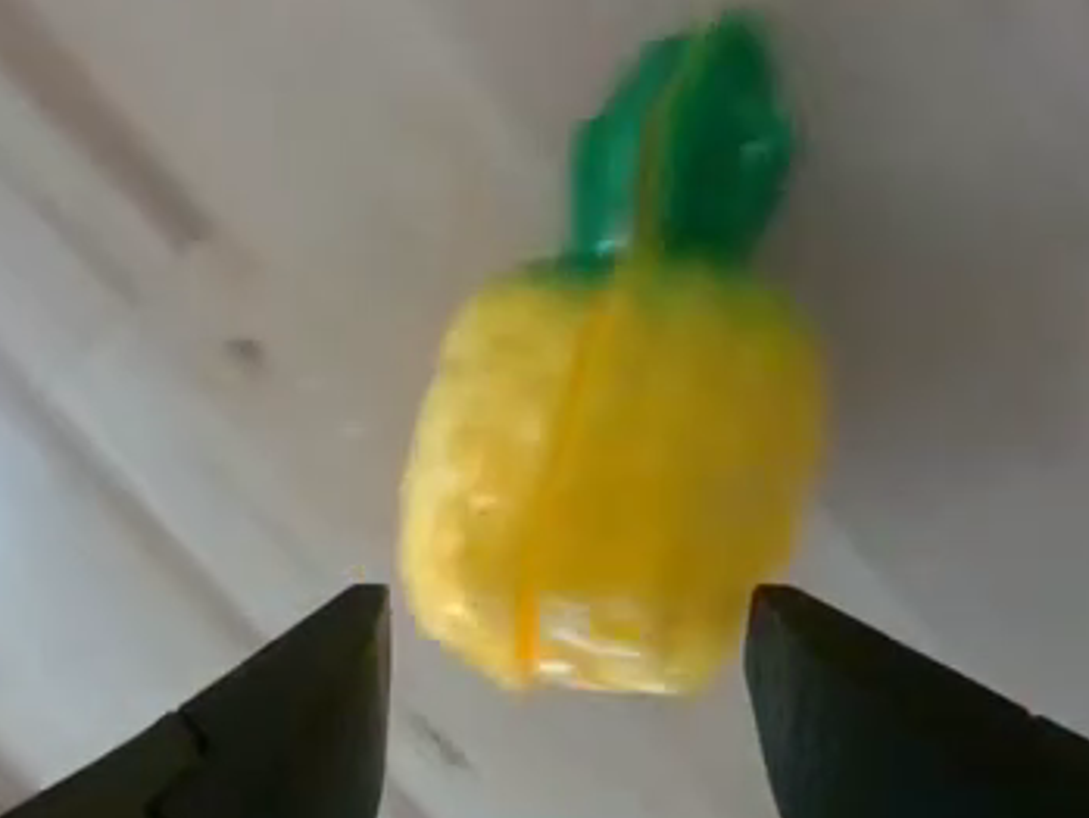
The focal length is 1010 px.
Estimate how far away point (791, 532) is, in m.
0.116
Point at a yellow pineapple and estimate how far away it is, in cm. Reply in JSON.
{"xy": [616, 469], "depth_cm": 10.7}
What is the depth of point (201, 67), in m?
0.139
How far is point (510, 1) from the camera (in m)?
0.128
